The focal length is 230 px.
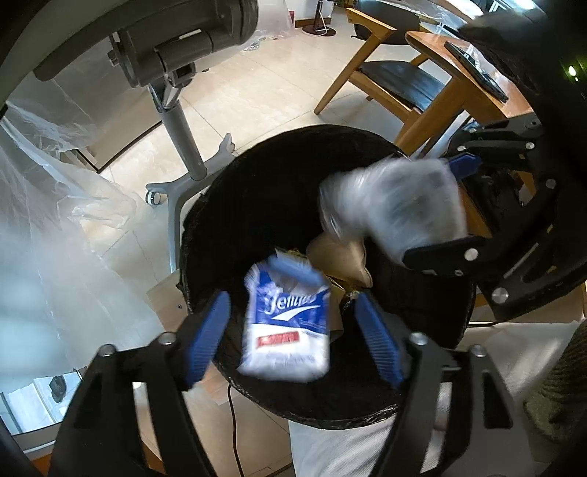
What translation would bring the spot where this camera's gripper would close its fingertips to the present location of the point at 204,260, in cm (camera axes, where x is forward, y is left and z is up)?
(1.0, 5.7, 2.2)

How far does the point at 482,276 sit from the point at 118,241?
109.0 cm

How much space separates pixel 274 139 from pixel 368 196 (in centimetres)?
8.4

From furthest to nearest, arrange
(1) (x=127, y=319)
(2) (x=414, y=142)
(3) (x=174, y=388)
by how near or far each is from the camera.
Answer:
(2) (x=414, y=142) → (1) (x=127, y=319) → (3) (x=174, y=388)

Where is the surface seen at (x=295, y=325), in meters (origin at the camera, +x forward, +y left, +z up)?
(0.102, -0.002, -0.041)

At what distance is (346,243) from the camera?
0.15 metres

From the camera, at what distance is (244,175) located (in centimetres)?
15.8

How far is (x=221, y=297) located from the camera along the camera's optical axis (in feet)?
0.35

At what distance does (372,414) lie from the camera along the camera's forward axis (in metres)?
0.10

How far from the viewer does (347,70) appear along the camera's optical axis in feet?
2.17

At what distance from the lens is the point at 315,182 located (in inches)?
7.80

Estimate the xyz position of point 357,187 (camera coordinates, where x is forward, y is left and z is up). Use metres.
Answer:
(0.123, -0.038, 0.030)

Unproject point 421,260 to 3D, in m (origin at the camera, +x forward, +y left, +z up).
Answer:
(0.104, -0.068, -0.010)

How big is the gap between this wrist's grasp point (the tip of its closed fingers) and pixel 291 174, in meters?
0.10

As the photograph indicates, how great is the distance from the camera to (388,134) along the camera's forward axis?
1.07 metres

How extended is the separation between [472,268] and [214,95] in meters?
1.41

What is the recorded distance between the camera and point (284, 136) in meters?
0.16

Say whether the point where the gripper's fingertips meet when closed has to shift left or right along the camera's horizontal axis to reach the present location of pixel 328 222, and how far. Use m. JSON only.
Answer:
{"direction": "right", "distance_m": 0.024}

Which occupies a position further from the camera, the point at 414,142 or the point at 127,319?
the point at 414,142

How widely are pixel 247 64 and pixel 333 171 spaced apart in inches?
62.40

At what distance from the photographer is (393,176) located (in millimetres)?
113

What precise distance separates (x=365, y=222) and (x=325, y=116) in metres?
1.15

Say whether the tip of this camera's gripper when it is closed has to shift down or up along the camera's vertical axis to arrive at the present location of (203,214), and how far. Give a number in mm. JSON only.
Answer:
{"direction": "up", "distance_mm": 51}

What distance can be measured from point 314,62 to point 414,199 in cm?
172.8

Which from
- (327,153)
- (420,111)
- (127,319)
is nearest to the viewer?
(327,153)

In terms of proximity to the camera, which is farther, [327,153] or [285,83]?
[285,83]

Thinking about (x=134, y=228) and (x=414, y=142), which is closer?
(x=414, y=142)
